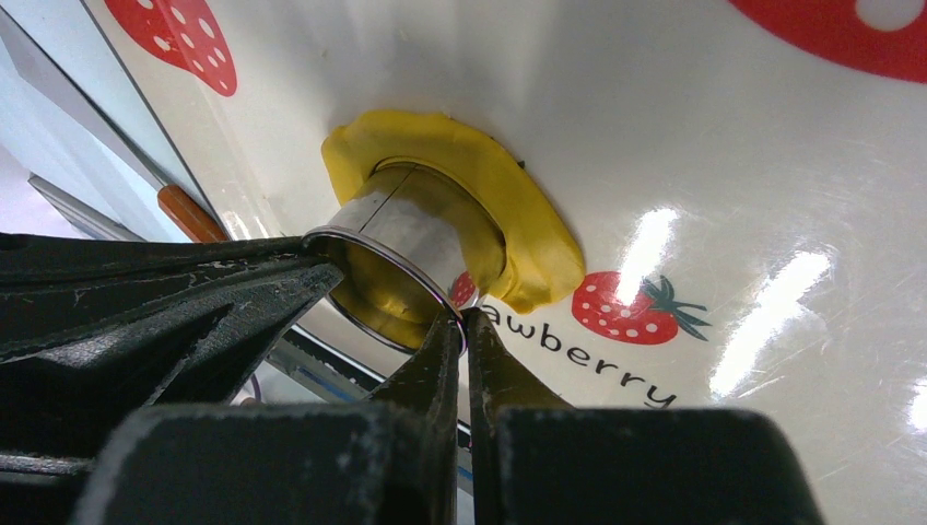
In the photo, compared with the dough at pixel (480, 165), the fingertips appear lower.
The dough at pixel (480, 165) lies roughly 5cm from the fingertips.
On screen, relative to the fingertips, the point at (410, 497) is lower.
